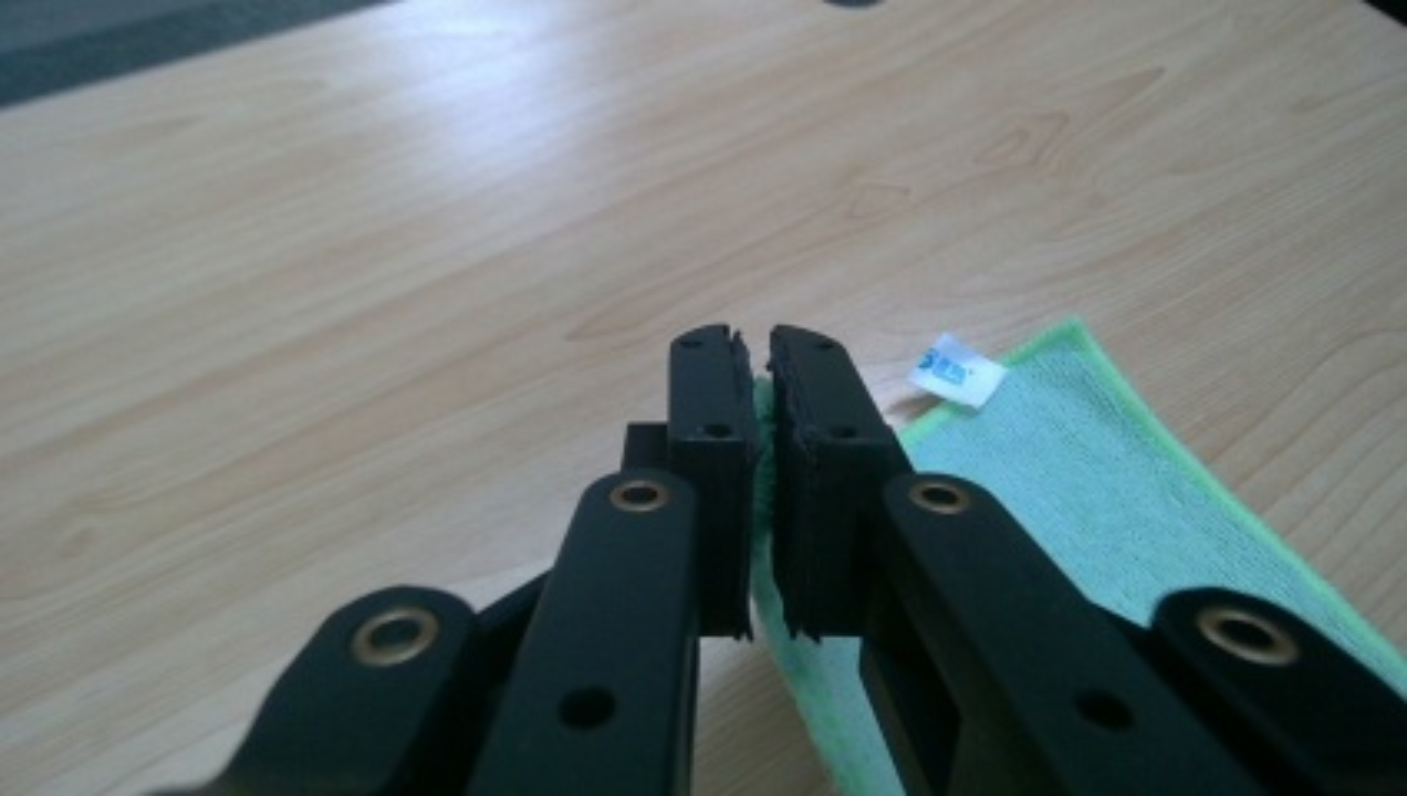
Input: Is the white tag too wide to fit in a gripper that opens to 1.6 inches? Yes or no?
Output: No
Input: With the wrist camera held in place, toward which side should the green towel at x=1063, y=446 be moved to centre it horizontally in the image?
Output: left
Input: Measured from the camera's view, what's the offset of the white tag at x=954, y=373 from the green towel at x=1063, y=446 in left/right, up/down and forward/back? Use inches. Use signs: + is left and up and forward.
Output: (1.4, 1.0, 0.1)
